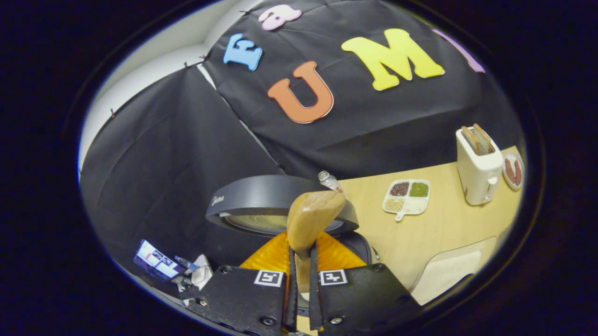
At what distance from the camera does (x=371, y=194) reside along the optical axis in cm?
54.6

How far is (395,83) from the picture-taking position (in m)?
0.399

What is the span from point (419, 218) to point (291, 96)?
0.770 metres

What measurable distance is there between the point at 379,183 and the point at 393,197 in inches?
5.28

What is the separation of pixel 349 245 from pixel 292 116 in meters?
0.683

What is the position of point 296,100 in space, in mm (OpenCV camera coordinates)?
(-20, -392, 650)

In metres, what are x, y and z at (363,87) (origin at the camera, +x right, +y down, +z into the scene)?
(0.256, -0.386, 0.481)

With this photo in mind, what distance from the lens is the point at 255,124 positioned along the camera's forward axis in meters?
0.819

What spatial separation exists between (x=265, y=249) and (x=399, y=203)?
476 millimetres

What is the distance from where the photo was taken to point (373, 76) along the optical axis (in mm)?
428

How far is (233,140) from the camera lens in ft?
2.677

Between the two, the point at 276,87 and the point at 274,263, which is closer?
the point at 274,263

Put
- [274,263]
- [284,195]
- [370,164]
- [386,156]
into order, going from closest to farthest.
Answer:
[274,263], [284,195], [386,156], [370,164]

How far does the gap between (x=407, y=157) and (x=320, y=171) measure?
1.574ft

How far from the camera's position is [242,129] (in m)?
0.793

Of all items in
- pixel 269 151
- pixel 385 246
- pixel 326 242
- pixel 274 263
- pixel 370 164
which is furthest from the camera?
pixel 269 151

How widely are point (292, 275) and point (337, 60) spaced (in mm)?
722

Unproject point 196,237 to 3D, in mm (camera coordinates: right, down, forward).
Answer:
(-772, 552, 811)

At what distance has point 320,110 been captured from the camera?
63.3cm

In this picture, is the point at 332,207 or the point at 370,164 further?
the point at 370,164

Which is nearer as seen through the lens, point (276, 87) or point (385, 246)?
point (385, 246)

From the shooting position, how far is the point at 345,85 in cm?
51.0

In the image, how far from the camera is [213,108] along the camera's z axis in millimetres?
728
